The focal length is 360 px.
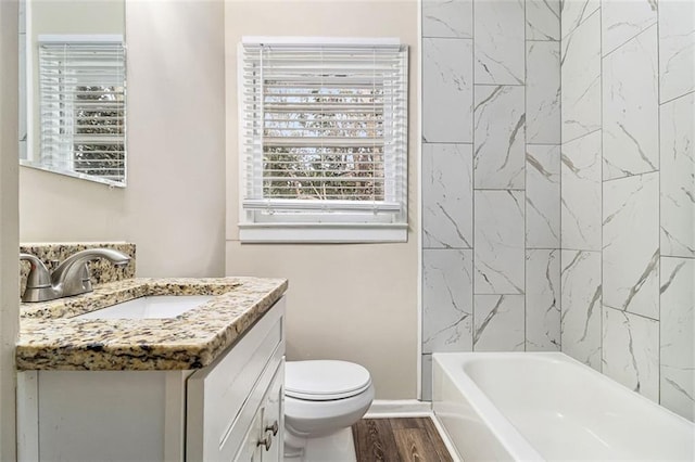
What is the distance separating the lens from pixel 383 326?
1987mm

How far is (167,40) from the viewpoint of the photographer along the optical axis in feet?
5.01

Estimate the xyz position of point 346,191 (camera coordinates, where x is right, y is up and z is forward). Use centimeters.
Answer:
(0, 22, 200)

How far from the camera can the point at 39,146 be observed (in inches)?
38.5

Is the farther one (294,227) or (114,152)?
(294,227)

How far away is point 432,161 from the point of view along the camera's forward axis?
1.98 m

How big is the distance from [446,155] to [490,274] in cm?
69

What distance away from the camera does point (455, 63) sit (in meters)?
1.99

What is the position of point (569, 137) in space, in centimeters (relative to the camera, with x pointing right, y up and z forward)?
(117, 50, 193)

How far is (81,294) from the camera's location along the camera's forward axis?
944 mm

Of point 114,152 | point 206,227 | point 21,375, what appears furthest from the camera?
point 206,227

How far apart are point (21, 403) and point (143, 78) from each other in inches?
50.1

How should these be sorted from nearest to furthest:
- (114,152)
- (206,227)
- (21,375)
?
(21,375) < (114,152) < (206,227)

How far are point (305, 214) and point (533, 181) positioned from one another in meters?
1.26

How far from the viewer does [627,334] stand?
1.54 metres

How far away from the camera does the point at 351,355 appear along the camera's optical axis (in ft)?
6.50

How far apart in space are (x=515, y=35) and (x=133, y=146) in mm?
1986

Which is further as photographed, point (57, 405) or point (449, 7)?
point (449, 7)

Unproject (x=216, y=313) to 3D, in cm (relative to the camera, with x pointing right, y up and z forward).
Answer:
(-25, -16, 69)

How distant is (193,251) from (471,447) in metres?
1.43

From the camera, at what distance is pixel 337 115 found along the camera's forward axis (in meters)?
1.99

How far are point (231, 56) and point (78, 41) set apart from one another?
0.94m

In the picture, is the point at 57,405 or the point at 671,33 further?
the point at 671,33
